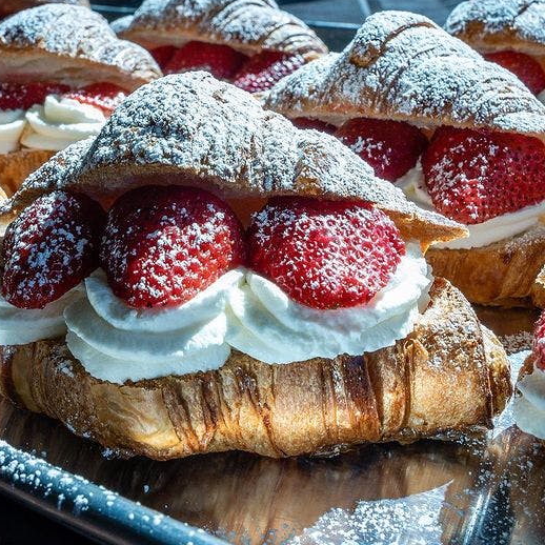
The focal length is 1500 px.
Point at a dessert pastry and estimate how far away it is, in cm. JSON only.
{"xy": [225, 291], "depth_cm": 37.9}
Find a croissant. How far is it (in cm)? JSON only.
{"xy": [245, 384], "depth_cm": 37.7}
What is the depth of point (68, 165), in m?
0.40
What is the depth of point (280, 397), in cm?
37.8
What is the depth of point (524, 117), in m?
0.47
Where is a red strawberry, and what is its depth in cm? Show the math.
Pixel: (324, 249)
Edges: (246, 237), (398, 262)
Span in the image = sqrt((398 - 246)^2 + (262 - 237)^2) = 154 px
Actual span ≈ 3.9 cm
Distance from the camera = focal length * actual span / span in the image = 1500 * 3.9 / 154 = 38.0 cm
